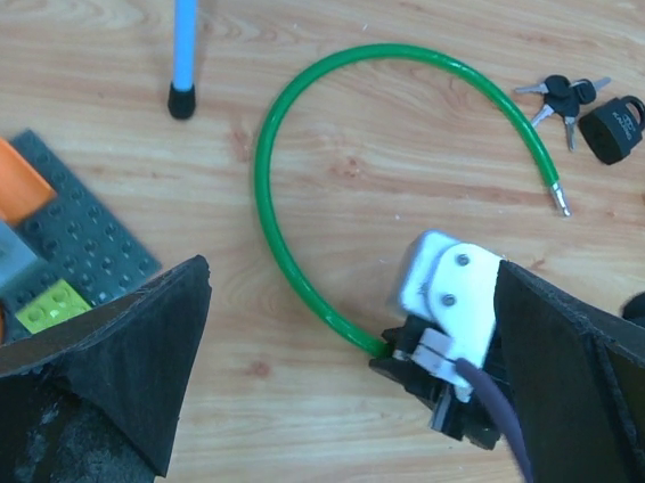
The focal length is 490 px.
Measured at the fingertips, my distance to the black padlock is 43 centimeters.
